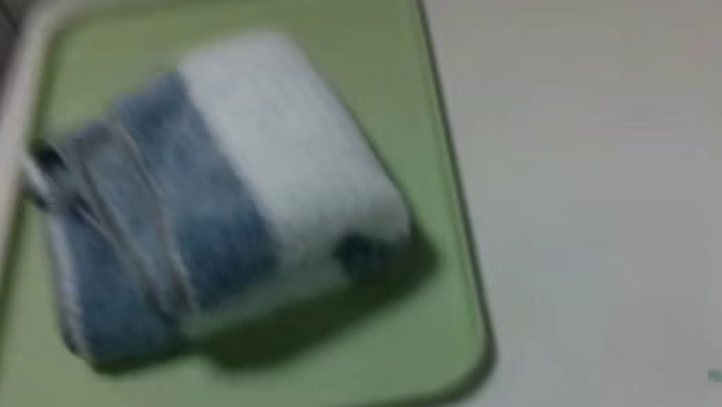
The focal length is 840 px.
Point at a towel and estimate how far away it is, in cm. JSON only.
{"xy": [223, 190], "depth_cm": 40.0}
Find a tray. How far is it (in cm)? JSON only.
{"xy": [345, 371], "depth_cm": 42.5}
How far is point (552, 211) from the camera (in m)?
0.48
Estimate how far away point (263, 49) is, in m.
0.47
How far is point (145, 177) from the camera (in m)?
0.42
